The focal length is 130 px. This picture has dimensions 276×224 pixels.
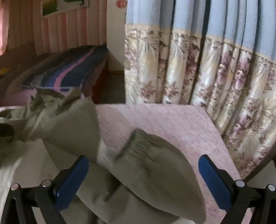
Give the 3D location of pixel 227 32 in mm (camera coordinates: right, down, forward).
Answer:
(259, -238, 272)

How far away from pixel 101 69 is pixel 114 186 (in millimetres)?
1834

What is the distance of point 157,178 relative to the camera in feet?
0.509

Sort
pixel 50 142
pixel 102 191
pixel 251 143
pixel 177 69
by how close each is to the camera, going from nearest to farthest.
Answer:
pixel 102 191, pixel 50 142, pixel 177 69, pixel 251 143

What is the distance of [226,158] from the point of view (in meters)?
0.249

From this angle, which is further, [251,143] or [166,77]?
[251,143]

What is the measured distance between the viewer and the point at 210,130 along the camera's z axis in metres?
0.331

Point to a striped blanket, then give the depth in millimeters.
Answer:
(60, 71), 1278 millimeters

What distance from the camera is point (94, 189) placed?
141 millimetres

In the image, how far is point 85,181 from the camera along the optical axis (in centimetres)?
14.7

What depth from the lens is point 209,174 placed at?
0.267 ft

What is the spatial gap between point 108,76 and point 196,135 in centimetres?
237.0

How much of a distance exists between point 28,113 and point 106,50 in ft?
7.111

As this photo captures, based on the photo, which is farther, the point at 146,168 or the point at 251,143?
the point at 251,143

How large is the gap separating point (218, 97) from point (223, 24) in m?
0.252

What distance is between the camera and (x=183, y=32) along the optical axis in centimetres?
29.1

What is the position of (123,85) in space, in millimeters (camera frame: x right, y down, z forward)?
(-245, -445, 2172)

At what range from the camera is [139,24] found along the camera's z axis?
0.300 metres
